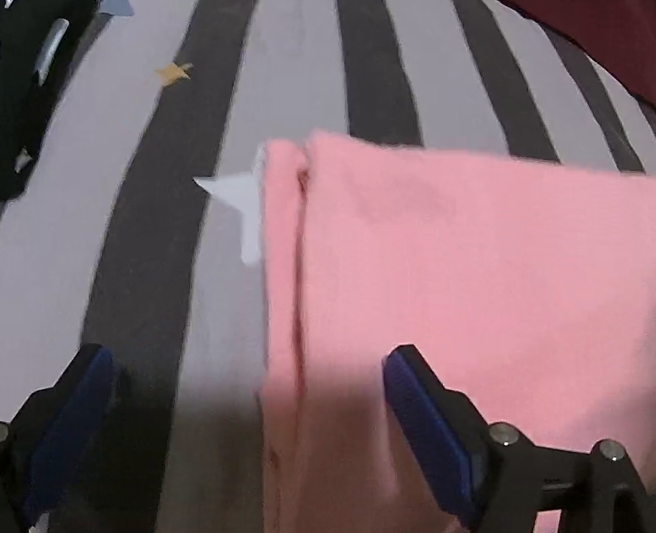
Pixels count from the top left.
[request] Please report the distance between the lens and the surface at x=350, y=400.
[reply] Roughly 12.0 centimeters.
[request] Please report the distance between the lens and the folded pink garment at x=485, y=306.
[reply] Roughly 14.4 centimeters.
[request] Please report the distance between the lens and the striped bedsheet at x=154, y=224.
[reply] Roughly 16.0 centimeters.
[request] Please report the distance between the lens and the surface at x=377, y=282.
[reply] Roughly 14.2 centimeters.
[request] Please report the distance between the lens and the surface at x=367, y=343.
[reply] Roughly 13.1 centimeters.
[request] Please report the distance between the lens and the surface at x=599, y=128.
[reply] Roughly 25.6 centimeters.
